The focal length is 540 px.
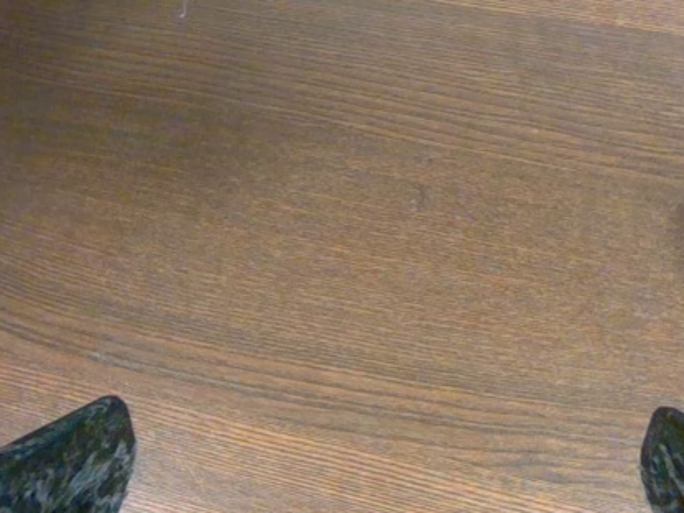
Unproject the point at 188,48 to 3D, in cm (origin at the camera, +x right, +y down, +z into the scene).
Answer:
(-10.1, -13.9, 36.4)

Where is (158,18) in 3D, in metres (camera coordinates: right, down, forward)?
(-0.125, -0.163, 0.376)

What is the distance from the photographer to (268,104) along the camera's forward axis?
1.123 feet

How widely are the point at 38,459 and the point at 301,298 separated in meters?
0.229

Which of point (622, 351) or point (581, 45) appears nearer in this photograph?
point (622, 351)

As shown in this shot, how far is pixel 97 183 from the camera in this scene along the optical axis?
34.5 cm

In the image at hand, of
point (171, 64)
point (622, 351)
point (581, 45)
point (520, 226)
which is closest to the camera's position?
point (622, 351)

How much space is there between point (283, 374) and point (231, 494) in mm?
64

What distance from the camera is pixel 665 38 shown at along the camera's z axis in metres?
0.312

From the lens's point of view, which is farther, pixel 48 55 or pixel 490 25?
pixel 48 55

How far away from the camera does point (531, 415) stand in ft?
0.874

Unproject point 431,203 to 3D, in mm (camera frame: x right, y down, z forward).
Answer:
(53, -31, 306)

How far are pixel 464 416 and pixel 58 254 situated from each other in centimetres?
25.4

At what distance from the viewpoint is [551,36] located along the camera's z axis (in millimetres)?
324

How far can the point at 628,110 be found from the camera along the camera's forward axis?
0.992ft

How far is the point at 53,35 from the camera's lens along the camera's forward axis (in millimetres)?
385

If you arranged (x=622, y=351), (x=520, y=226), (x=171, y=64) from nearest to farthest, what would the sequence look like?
(x=622, y=351) → (x=520, y=226) → (x=171, y=64)

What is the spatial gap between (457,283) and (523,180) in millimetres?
73

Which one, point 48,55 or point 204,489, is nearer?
point 204,489

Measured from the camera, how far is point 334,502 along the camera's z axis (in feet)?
0.891

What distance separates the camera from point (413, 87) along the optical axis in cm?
33.0

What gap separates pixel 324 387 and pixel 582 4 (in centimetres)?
28.9

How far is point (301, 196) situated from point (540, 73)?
16.6cm
